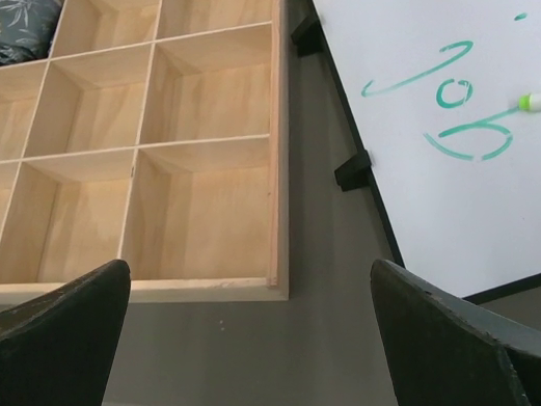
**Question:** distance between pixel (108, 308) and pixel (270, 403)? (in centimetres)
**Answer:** 18.6 centimetres.

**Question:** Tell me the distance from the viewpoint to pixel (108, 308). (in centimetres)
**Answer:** 12.5 centimetres.

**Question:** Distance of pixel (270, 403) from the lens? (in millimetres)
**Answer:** 271 millimetres.

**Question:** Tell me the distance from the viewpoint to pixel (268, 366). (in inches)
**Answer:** 11.1 inches.

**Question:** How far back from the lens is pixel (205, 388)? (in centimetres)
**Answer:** 28.3 centimetres.

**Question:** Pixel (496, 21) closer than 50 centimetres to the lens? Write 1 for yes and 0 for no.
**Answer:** 1

